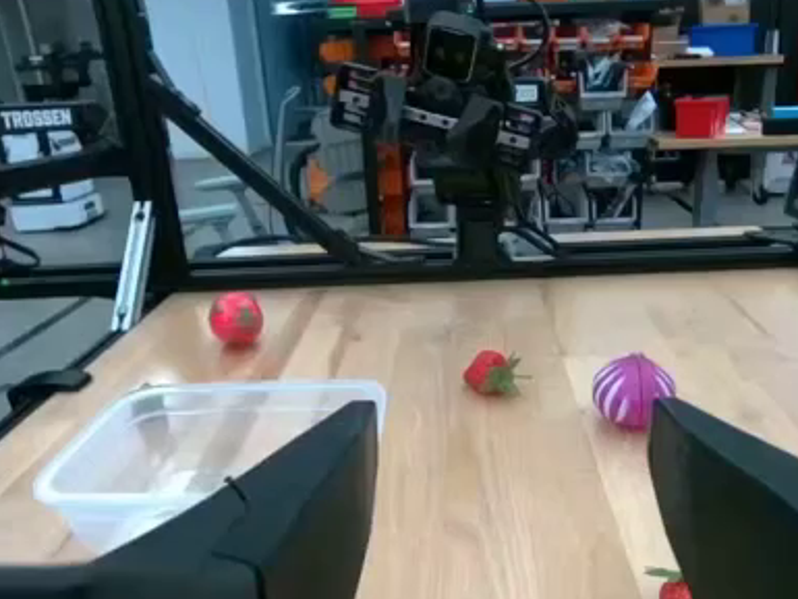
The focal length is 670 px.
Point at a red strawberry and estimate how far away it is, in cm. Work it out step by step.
Pixel: (492, 380)
Edges: (465, 371), (515, 374)
Size in the image = sqrt((515 - 465)**2 + (374 - 371)**2) = 50 px
Actual size ~ 3.8 cm
Depth = focal length * actual size / size in the image = 670 * 3.8 / 50 = 50.9 cm
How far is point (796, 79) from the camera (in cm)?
436.0
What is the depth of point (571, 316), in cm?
64.7
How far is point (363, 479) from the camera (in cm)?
9.2
